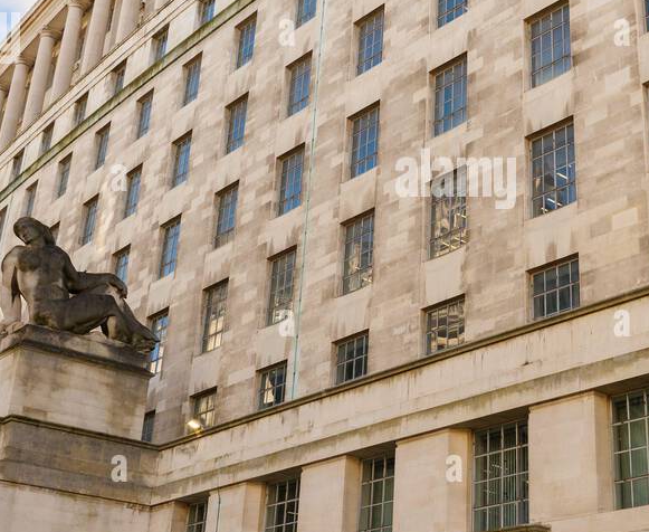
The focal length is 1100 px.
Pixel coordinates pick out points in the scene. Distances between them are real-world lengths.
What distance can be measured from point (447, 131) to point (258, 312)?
9.29m

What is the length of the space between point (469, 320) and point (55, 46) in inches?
1883

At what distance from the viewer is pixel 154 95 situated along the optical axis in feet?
164

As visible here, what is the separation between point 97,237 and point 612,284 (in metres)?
29.7

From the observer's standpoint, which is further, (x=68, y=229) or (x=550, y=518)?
(x=68, y=229)

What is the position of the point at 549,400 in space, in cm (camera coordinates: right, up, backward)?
(515, -309, -2503)

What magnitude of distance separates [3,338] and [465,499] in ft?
59.9

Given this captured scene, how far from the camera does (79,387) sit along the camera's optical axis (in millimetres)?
37310

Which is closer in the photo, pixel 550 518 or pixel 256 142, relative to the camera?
pixel 550 518

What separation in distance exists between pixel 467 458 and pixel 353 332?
660 cm

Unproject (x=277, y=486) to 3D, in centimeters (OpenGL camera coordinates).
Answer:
(-134, -654, -3340)

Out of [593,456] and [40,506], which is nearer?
[593,456]

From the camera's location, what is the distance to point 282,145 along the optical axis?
3928 centimetres

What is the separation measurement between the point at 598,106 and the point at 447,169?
5631 millimetres

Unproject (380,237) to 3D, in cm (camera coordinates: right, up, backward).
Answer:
(168, 85, -3284)

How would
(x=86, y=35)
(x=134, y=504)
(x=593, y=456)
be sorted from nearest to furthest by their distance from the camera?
(x=593, y=456) < (x=134, y=504) < (x=86, y=35)

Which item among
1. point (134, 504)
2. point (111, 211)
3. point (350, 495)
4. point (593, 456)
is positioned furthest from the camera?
point (111, 211)

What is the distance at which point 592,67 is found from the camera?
28.0 meters

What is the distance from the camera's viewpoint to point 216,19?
154ft

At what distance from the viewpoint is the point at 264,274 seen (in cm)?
3756

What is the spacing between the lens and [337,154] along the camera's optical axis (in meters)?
36.4

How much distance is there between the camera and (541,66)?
29984mm

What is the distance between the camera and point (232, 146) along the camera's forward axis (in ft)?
140
